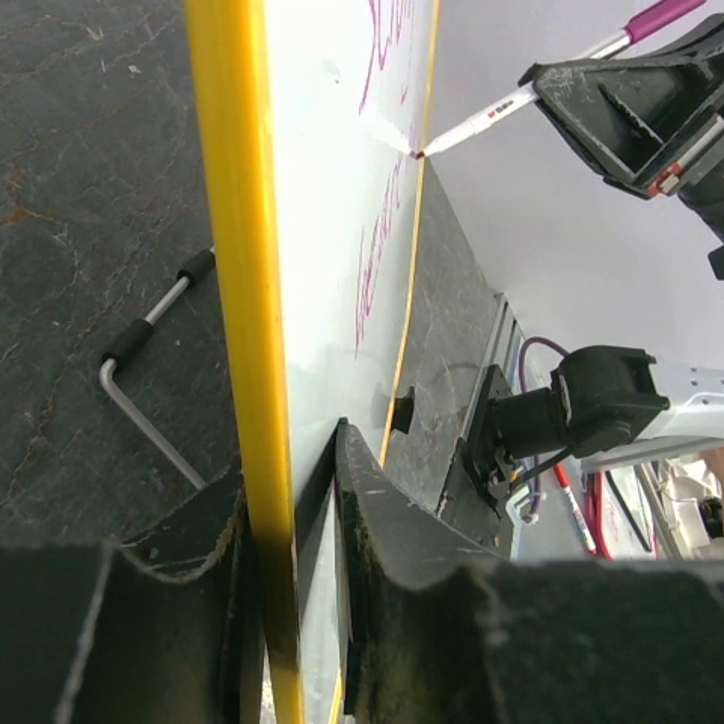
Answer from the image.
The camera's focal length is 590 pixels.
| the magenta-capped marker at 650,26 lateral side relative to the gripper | right |
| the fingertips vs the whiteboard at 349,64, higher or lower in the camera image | lower |
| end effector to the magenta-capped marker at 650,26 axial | 248 millimetres |
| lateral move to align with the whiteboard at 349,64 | right by 10 millimetres |
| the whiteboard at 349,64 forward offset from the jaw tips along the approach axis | 29 millimetres |
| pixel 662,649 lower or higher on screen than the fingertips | lower |
